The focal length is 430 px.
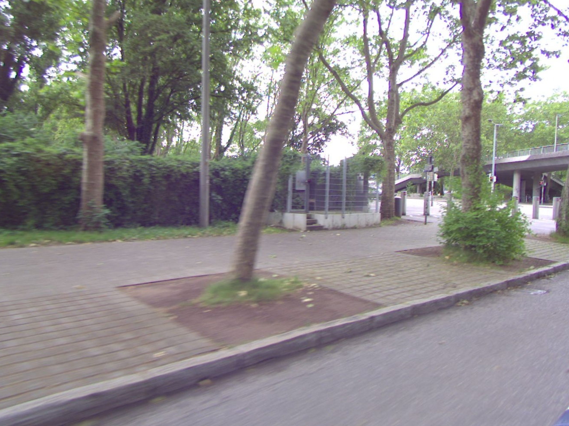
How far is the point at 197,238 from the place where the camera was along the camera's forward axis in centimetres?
1144

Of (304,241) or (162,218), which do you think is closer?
(304,241)

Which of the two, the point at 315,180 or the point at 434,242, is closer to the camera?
the point at 434,242

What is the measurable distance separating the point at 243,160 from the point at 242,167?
3.57m

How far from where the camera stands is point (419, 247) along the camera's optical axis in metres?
11.7

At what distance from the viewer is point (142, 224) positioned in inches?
521

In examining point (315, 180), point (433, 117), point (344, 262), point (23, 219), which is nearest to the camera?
point (344, 262)

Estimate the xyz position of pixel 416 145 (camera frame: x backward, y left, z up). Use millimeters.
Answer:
(-63709, -18751, 9348)

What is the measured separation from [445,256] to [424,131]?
58274 mm

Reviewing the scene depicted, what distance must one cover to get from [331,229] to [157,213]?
19.7ft

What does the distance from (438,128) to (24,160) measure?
195 ft

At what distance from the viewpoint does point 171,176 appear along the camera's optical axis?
13.5m

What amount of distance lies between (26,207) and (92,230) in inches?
70.7

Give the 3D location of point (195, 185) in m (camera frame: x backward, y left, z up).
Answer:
(-14.39, 3.06, 0.92)

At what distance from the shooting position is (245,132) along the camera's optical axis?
5545 centimetres

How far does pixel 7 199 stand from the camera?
1033 centimetres

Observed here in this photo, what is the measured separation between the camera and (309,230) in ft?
48.1

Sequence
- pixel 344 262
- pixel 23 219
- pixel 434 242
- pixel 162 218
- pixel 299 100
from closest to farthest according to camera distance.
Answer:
1. pixel 299 100
2. pixel 344 262
3. pixel 23 219
4. pixel 434 242
5. pixel 162 218

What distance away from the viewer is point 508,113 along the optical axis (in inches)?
2440

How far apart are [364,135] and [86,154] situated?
7075 cm

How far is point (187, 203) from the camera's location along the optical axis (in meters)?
14.2

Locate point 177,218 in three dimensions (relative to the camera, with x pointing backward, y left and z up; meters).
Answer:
(-14.04, 3.58, -0.17)

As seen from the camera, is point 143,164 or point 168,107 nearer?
point 143,164
